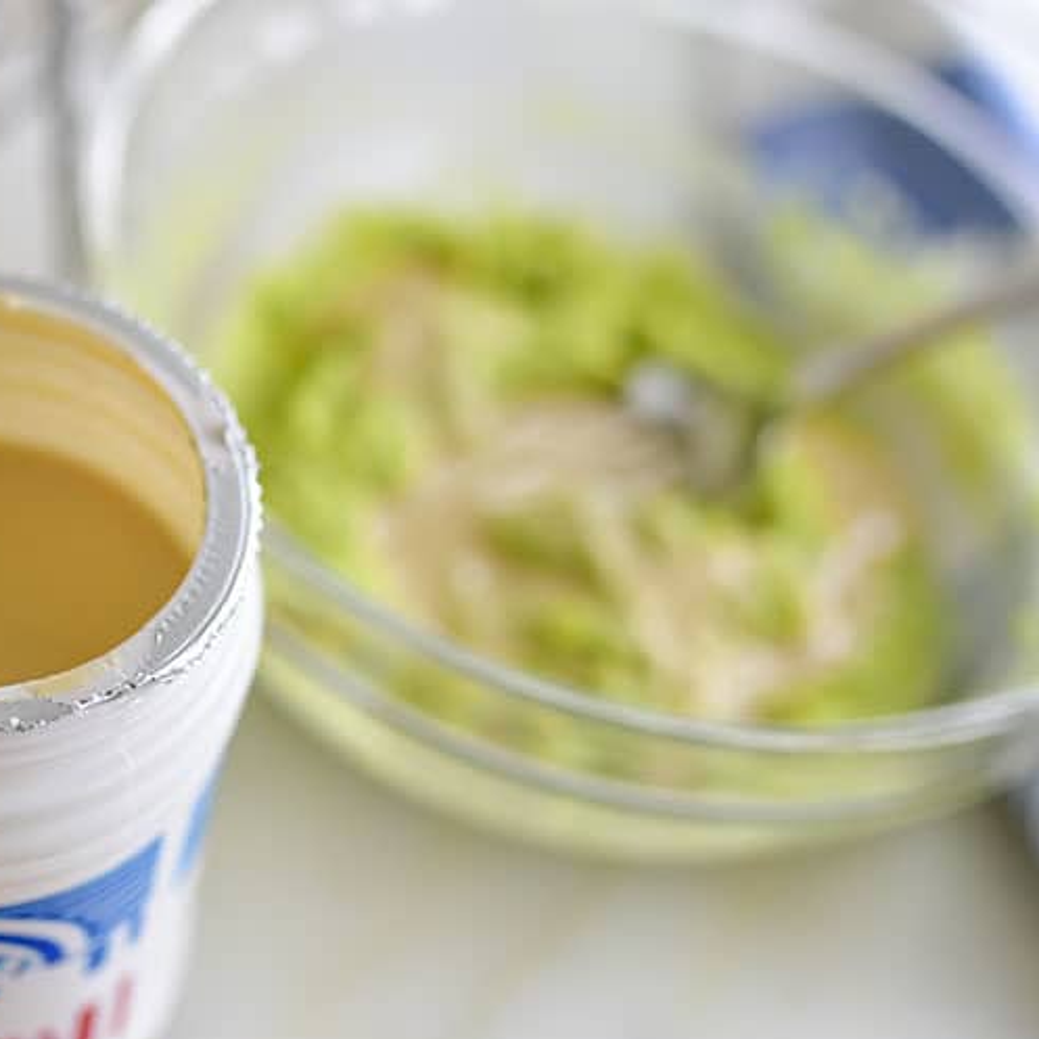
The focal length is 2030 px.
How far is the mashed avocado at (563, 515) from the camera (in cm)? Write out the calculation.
Endpoints: (219, 360), (939, 598)
Real size ≈ 24.0 cm
Size in the image = √((939 - 219)² + (598 - 360)²) = 758 px
Distance from the camera = focal length · real size / size in the image = 2030 · 24.0 / 758 = 64.3 cm
